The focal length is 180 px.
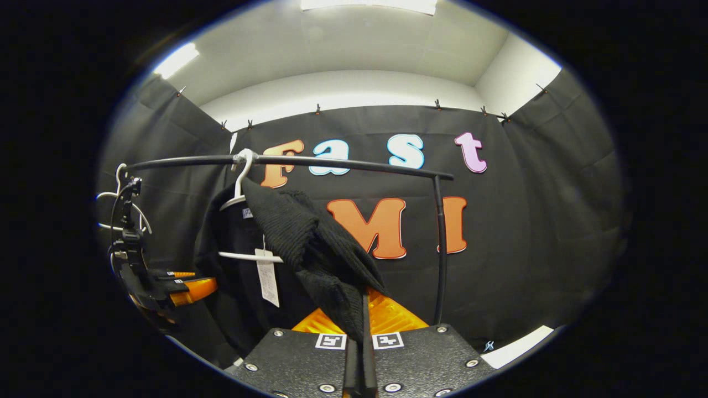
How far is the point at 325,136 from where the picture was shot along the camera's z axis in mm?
1028

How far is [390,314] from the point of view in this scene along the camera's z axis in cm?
8.7

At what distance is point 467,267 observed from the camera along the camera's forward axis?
2.342 ft

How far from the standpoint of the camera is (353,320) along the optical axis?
0.267 ft

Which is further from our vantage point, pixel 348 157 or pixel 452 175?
pixel 348 157

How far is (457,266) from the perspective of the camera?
2.377ft

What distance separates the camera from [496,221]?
736 mm

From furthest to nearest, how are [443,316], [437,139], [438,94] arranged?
[438,94]
[437,139]
[443,316]

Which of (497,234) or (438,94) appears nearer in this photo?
(497,234)

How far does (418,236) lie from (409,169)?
20.28 inches

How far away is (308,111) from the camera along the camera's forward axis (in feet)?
4.425

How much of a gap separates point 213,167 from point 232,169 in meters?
1.023

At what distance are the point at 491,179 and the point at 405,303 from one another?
2.933 ft

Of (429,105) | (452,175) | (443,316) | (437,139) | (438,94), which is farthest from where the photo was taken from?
(438,94)

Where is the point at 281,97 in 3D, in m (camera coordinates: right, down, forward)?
(-0.847, -1.372, 1.546)

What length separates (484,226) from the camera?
74.4 centimetres

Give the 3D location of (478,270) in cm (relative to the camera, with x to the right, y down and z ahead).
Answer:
(64.3, 39.6, 69.8)

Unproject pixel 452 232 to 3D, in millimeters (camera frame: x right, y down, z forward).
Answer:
(469, 159, 761)

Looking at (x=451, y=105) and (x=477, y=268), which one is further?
(x=451, y=105)

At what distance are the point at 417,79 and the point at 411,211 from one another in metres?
2.150

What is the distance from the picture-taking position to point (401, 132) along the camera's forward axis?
950 mm

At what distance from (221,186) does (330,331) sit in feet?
4.239

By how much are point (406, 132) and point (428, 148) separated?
178mm
